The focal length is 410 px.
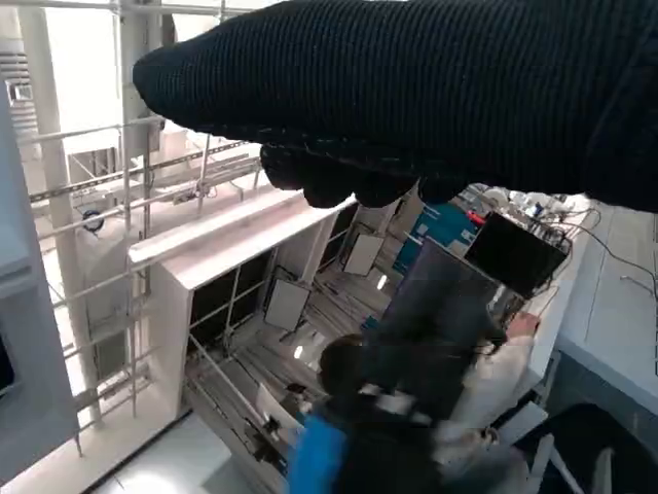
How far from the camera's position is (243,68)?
0.227ft

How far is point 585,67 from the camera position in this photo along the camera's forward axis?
1.86 inches

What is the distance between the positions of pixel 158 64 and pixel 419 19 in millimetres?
50

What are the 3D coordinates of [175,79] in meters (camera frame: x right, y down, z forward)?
(-0.028, -0.031, 0.076)

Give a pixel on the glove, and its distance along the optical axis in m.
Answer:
(410, 93), 0.058 m

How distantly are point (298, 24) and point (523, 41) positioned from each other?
0.03 meters

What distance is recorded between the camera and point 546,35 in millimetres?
49

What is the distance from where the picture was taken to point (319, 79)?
0.207 feet

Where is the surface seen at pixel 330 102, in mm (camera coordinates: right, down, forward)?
(0, -22, 64)

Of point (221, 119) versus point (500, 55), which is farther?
point (221, 119)

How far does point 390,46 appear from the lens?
0.191 feet

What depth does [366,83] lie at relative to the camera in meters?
0.06

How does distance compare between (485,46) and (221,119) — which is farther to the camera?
(221,119)

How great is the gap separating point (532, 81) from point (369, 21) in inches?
0.97

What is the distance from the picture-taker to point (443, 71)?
0.06 meters

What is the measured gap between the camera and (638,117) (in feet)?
0.15

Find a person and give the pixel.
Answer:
[491, 385]
